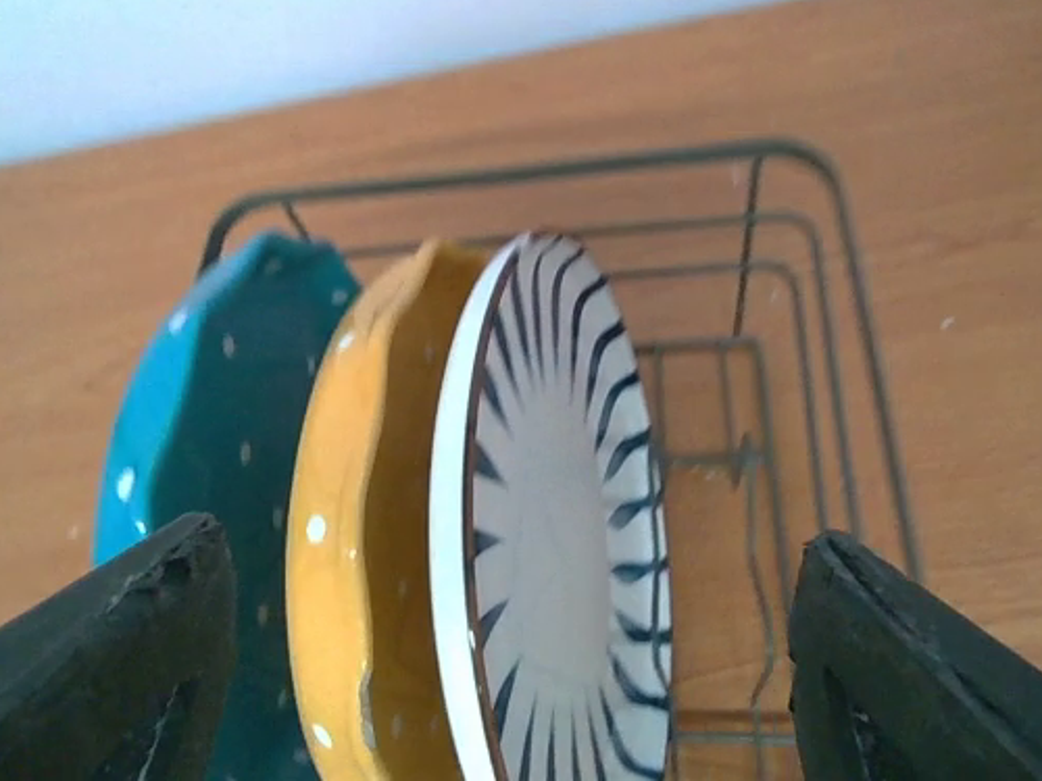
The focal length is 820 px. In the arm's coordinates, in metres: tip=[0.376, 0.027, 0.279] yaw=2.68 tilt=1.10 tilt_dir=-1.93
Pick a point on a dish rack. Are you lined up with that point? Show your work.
Dish rack: at (722, 244)
Going straight down, the gripper lands at: (660, 743)
Gap right in the image: about 0.053 m
Gap up in the image: about 0.228 m
Image right, in the arm's axes = (cos(yaw), sin(yaw)) = (cos(2.68), sin(2.68)) = (-0.895, 0.445)
Image up, in the arm's axes = (-sin(yaw), cos(yaw)) = (-0.445, -0.895)
Move = gap right * image right + gap up * image up = 0.053 * (-0.895, 0.445) + 0.228 * (-0.445, -0.895) = (-0.149, -0.180) m
Target = tip + move = (0.376, 0.027) + (-0.149, -0.180) = (0.227, -0.153) m
Length of the move = sqrt((-0.149)^2 + (-0.180)^2) = 0.234 m
Lined up (within 0.02 m)? 0.234 >= 0.02, so no
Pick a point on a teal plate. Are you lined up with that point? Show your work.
Teal plate: at (207, 427)
Going straight down, the gripper lands at: (660, 743)
Gap right in the image: about -0.108 m
Gap up in the image: about 0.066 m
Image right, in the arm's axes = (cos(yaw), sin(yaw)) = (cos(2.68), sin(2.68)) = (-0.895, 0.445)
Image up, in the arm's axes = (-sin(yaw), cos(yaw)) = (-0.445, -0.895)
Move = gap right * image right + gap up * image up = -0.108 * (-0.895, 0.445) + 0.066 * (-0.445, -0.895) = (0.067, -0.107) m
Target = tip + move = (0.376, 0.027) + (0.067, -0.107) = (0.443, -0.080) m
Length of the move = sqrt(0.067^2 + (-0.107)^2) = 0.126 m
Lined up (within 0.02 m)? 0.126 >= 0.02, so no
